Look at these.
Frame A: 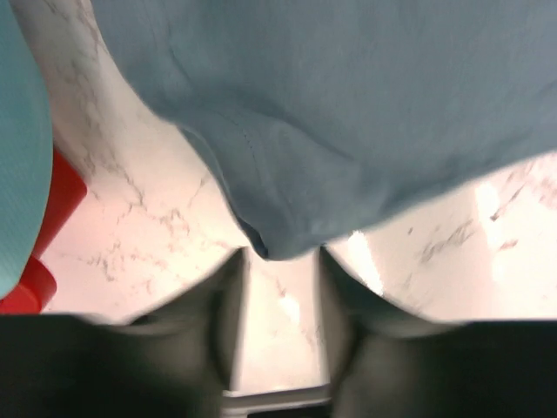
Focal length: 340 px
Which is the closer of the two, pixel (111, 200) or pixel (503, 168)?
pixel (503, 168)

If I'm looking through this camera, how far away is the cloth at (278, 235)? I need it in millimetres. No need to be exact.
175

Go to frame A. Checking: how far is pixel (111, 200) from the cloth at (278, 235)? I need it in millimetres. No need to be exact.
104

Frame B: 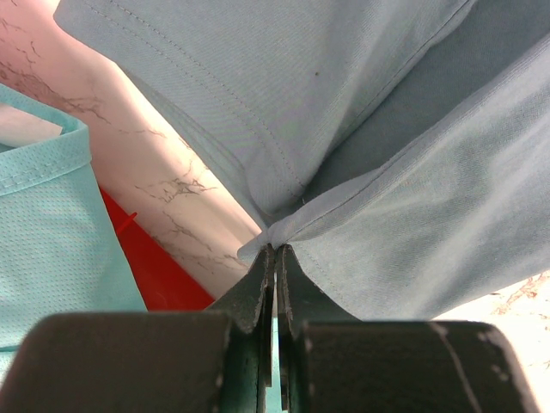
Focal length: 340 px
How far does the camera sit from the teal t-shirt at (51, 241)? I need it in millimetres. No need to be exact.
127

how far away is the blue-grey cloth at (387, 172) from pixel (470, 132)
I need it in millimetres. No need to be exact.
37

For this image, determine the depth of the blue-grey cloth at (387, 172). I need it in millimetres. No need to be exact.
151

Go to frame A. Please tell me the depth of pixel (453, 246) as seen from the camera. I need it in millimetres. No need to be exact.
202

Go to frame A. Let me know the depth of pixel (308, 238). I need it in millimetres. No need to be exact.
178

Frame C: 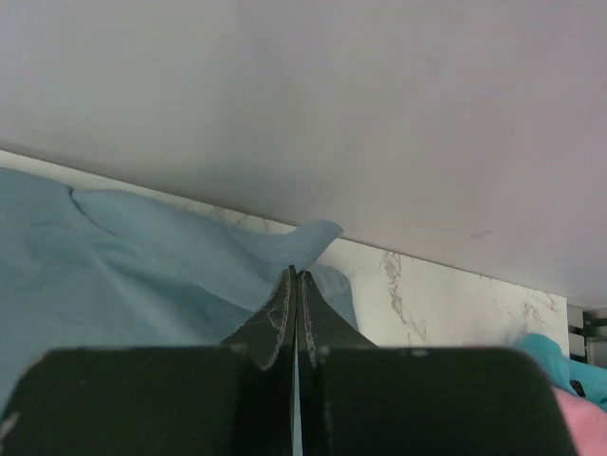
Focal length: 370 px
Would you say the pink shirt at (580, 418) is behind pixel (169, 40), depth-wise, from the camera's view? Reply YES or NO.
YES

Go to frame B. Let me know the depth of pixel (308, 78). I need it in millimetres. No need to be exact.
146

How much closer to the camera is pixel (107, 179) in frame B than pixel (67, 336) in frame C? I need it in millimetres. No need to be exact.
80

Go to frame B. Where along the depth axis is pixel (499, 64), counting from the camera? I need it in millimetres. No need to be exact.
132

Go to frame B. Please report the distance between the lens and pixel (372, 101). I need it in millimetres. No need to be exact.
148

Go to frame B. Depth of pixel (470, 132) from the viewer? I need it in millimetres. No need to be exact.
139

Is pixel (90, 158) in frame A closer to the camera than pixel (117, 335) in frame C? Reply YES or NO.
YES

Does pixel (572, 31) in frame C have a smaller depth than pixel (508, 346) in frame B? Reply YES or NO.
NO

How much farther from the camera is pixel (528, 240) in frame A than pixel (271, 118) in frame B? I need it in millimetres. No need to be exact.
37

